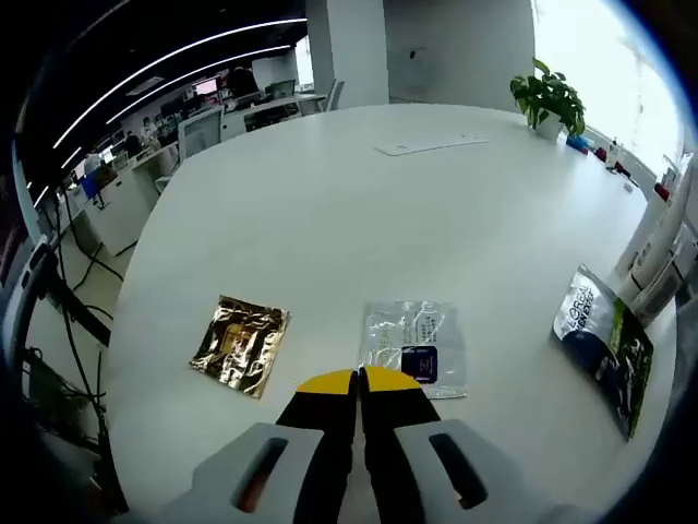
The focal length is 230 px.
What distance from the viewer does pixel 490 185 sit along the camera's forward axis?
270 mm

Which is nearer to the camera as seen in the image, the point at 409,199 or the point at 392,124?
the point at 409,199

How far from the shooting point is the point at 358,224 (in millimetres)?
221

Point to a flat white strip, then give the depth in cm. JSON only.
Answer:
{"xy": [431, 144], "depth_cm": 38.9}

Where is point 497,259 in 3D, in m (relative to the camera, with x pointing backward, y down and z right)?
(-0.175, -0.002, 0.127)

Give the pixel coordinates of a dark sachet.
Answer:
(605,344)

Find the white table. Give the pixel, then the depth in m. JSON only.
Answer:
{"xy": [360, 207], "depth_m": 0.240}

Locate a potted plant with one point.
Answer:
(549, 98)

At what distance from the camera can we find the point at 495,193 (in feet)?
0.834

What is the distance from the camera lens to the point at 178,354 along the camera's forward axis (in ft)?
0.428

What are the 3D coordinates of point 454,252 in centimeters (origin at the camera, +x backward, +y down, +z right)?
(-18.5, -0.8, 8.6)

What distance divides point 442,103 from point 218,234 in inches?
122.94

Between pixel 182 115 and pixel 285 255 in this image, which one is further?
pixel 182 115

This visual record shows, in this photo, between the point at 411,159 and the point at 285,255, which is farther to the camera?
the point at 411,159

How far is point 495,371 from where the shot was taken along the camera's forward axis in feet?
0.365

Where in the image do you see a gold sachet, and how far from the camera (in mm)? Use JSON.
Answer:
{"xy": [240, 344], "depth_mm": 139}

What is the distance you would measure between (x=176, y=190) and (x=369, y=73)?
2709 mm

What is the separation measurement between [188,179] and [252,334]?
0.480m

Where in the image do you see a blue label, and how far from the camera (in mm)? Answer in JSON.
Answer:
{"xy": [414, 352], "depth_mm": 129}

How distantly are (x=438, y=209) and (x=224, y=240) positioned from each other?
235mm

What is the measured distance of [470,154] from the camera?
1.171 feet

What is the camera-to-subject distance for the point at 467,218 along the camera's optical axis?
0.217 metres

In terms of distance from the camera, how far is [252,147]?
0.487 meters
